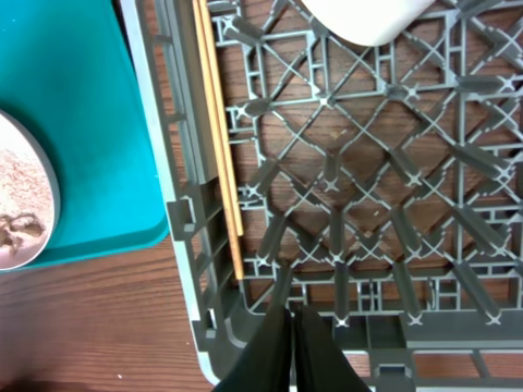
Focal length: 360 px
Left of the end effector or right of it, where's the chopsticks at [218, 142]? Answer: left
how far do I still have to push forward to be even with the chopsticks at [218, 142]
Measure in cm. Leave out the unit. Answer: 21.8
